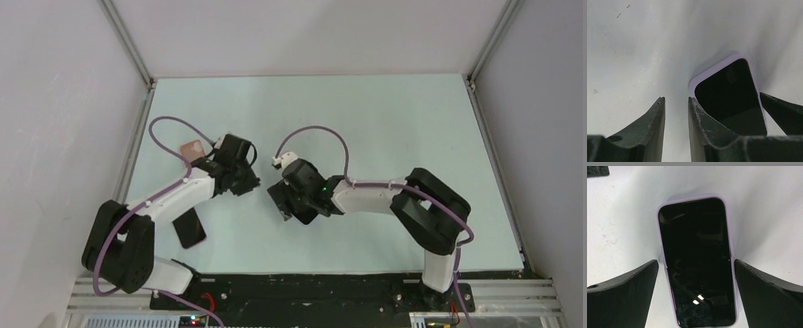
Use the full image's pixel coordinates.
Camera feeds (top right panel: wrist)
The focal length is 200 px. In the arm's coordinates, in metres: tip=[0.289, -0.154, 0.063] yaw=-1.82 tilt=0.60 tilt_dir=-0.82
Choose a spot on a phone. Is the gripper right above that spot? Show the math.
Phone: pixel (729, 93)
Spot straight below the gripper: (658, 78)
Error right in the picture ~ 0.079 m
Error up in the picture ~ -0.026 m
Picture right, in the arm's axes = (cos(yaw), sin(yaw)) = (cos(-1.82), sin(-1.82)) = (-0.247, -0.969)
Picture up, in the arm's axes = (-sin(yaw), cos(yaw)) = (0.969, -0.247)
Move = error right * picture right + error up * picture up = 0.079 * (-0.247, -0.969) + (-0.026) * (0.969, -0.247) = (-0.045, -0.070) m
Target = tip + move = (0.289, -0.154) + (-0.045, -0.070) = (0.244, -0.224) m
Length of the move = sqrt((-0.045)**2 + (-0.070)**2) = 0.083 m
Lined up (within 0.02 m)? 0.083 >= 0.02, so no
